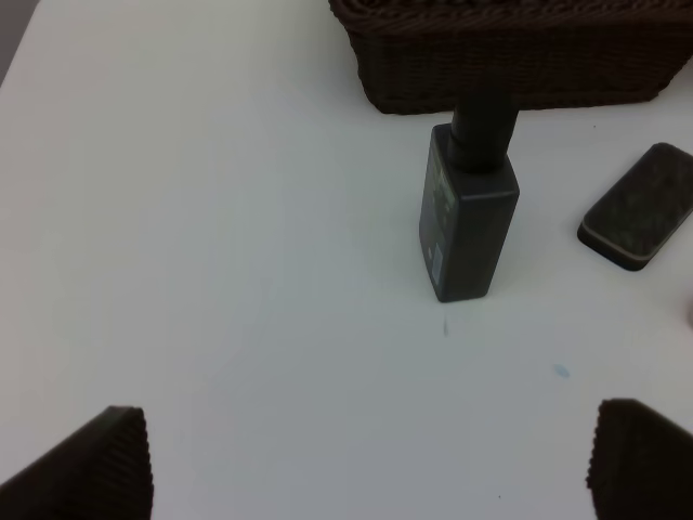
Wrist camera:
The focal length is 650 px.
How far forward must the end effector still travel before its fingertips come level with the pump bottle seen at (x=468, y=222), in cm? 22.7 centimetres
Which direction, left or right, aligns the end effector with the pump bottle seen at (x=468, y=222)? Right
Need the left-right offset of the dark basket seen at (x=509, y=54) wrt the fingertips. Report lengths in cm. Right by 10.8 centimetres
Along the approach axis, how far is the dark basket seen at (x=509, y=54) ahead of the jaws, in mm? 381 millimetres
